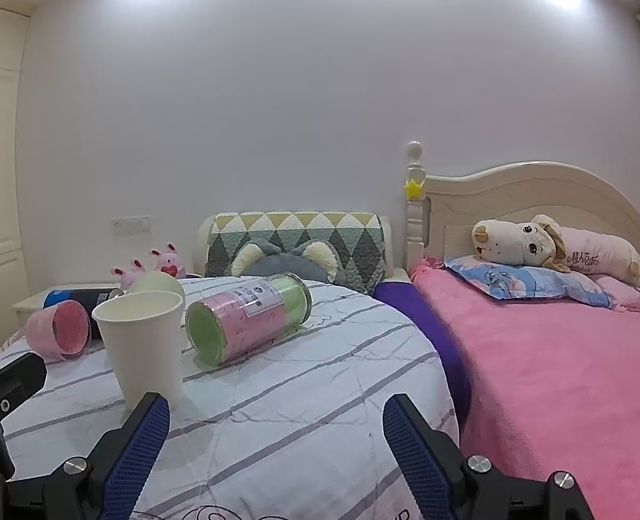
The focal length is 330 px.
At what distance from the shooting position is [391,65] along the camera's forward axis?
1.20 m

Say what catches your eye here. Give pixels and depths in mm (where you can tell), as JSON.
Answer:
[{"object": "pink-and-green jar", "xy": [248, 315], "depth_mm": 310}, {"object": "pink bed", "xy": [578, 374]}]

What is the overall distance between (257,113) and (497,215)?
1.07m

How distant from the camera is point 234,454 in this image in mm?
181

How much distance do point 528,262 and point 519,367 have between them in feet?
2.18

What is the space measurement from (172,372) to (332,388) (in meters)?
0.13

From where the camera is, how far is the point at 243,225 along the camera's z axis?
1.26 meters

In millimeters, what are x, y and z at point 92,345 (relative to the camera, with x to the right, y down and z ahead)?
(-273, 95, 325)

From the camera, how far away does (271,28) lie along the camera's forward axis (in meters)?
1.19

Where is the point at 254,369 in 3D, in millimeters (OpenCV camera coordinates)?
(-60, 101, 294)

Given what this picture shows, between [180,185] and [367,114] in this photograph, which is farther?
[180,185]

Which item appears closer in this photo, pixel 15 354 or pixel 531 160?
pixel 15 354

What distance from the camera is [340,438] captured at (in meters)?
0.20

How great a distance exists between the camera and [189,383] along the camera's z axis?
26.6cm

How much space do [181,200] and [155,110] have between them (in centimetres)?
46.0

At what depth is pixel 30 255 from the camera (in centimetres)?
148.8

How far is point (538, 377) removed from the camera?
0.53m

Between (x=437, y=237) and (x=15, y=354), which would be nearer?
(x=15, y=354)
